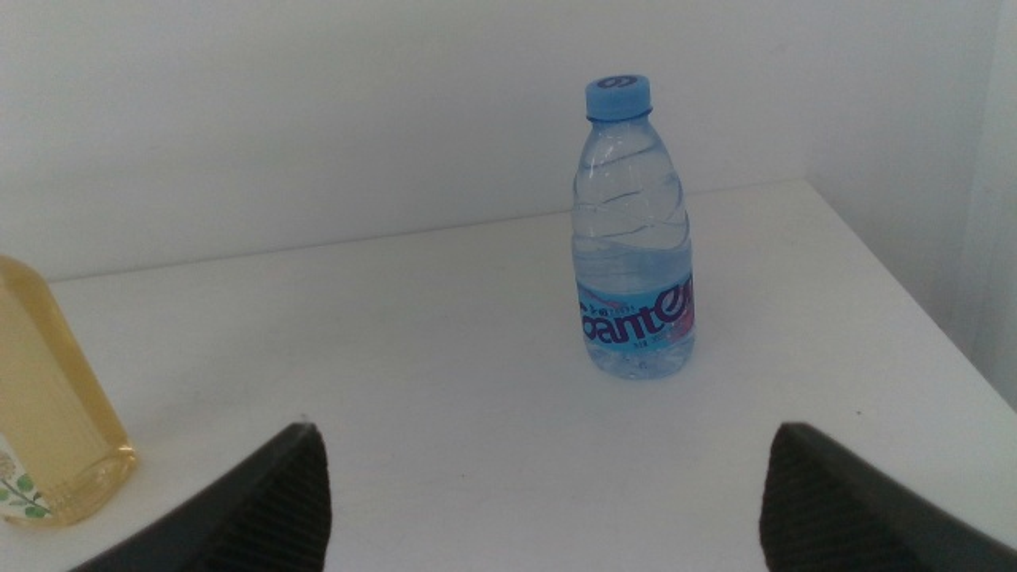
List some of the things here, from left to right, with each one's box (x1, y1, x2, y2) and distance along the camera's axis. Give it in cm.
yellow liquid bottle: [0, 256, 137, 526], 38.2 cm
clear plastic water bottle: [572, 75, 694, 378], 37.2 cm

